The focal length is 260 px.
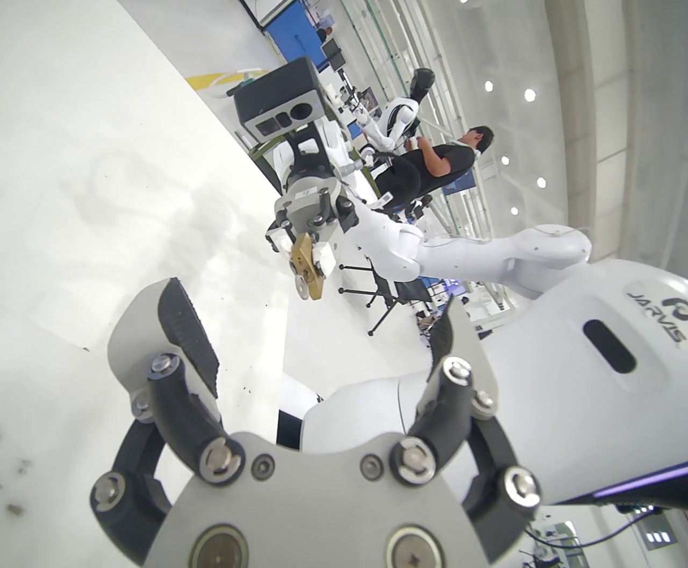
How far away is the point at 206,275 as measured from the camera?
1.160ft

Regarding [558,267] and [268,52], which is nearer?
[558,267]

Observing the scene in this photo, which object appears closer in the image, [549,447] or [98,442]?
[98,442]

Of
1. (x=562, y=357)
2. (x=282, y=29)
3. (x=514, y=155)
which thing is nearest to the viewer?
(x=562, y=357)

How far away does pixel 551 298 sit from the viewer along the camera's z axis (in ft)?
1.14

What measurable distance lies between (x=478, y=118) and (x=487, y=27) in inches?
52.83

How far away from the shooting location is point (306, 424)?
471 millimetres

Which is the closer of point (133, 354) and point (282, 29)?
point (133, 354)

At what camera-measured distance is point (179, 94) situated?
18.54 inches

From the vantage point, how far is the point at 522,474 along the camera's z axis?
64 mm

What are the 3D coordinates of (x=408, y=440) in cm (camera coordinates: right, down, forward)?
(2.0, 3.7, 6.0)

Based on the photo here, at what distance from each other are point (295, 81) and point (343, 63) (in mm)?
5094

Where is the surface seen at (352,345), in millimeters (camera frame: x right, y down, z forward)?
(255, 544, 2402)

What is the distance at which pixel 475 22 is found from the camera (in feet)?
12.09

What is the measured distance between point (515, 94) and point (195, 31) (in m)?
4.88

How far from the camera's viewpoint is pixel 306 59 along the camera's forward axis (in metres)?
0.18

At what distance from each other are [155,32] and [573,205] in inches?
266.28

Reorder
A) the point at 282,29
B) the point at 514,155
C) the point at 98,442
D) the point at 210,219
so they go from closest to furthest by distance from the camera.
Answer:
the point at 98,442 < the point at 210,219 < the point at 282,29 < the point at 514,155

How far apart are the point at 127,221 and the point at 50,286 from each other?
115 mm

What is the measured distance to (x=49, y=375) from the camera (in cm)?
17.1

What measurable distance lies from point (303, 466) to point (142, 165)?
417 millimetres

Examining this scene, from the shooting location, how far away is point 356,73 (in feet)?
15.68

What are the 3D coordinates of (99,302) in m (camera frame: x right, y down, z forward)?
(-0.205, 0.014, 0.224)
